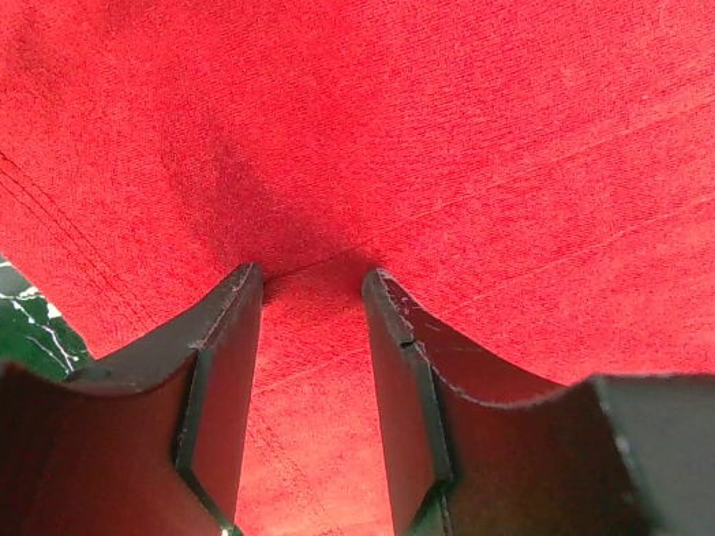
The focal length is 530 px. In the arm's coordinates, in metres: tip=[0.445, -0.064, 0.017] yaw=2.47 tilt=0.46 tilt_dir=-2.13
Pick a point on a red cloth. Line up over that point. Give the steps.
Red cloth: at (474, 89)
Where the gripper would land: (313, 277)
Offset right in the picture ≈ 0.037 m
Offset up in the picture ≈ 0.054 m
Picture right, in the arm's axes = (cos(yaw), sin(yaw)) = (cos(2.47), sin(2.47)) = (-0.783, 0.622)
Picture up, in the arm's axes = (-sin(yaw), cos(yaw)) = (-0.622, -0.783)
Move = offset right · picture right + offset up · picture up = 0.037 · (-0.783, 0.622) + 0.054 · (-0.622, -0.783) = (-0.063, -0.019) m
New position = tip + move = (0.445, -0.064) + (-0.063, -0.019) = (0.382, -0.083) m
Distance to move = √((-0.063)² + (-0.019)²) = 0.066 m
Lined up to begin with (within 0.02 m)? 0.066 ≥ 0.02, so no
